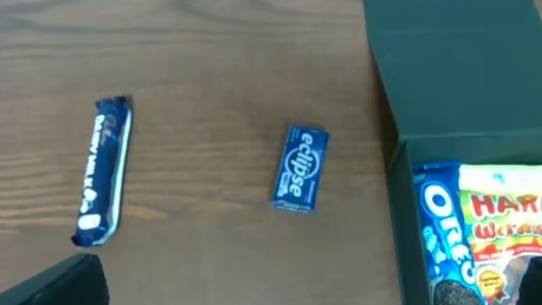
Prompt: By what amount is the spot at pixel (36,153) deeper than the spot at pixel (241,282)? Reply in plain English.
Response: Something like 6.5 cm.

Prompt: Estimate the distance from the camera to the spot at pixel (113,57). Reply in plain English.
Response: It's roughly 50.7 cm from the lens.

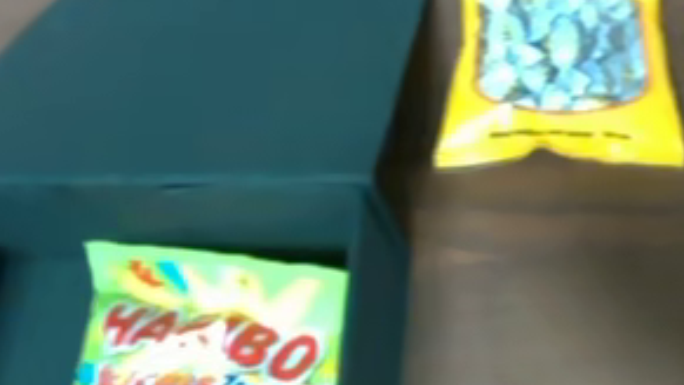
Prompt: By what amount is the spot at pixel (78,238) deeper than the spot at pixel (678,261)? Reply in plain English.
Response: Something like 5.0 cm.

Prompt: Estimate the distance from the camera to the spot at pixel (15,365). Reply in plain English.
Response: It's roughly 37.8 cm from the lens.

